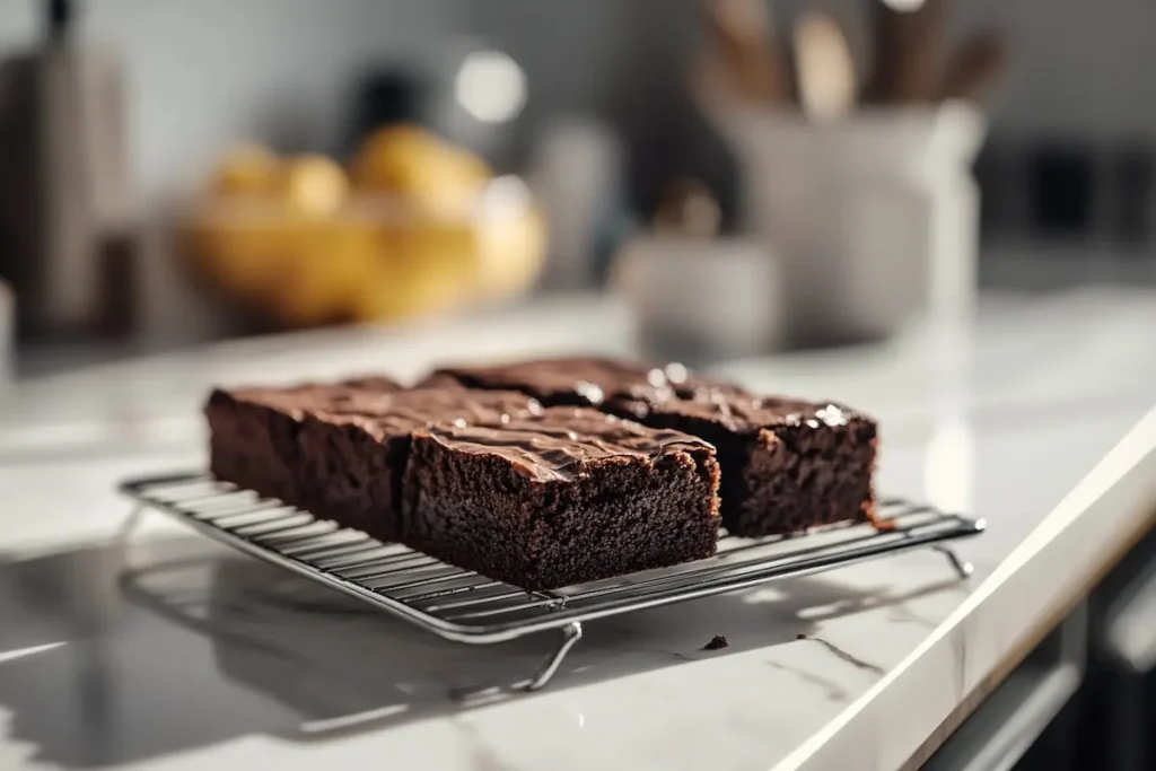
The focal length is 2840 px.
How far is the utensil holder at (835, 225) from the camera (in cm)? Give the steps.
Edges: (720, 125), (984, 125)
True span ≈ 17.2 cm
Apparent span = 984 - 720 = 264 px
Depth = focal length × true span / apparent span = 2840 × 17.2 / 264 = 185.0 cm
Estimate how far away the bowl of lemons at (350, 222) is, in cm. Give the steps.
Edges: (193, 256), (533, 200)
True span ≈ 22.6 cm
Apparent span = √((533 - 193)² + (256 - 200)²) = 345 px
Depth = focal length × true span / apparent span = 2840 × 22.6 / 345 = 186.0 cm
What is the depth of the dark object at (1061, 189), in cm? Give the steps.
Edges: (1061, 143), (1061, 235)
True span ≈ 7.5 cm
Apparent span = 235 - 143 = 92 px
Depth = focal length × true span / apparent span = 2840 × 7.5 / 92 = 231.5 cm
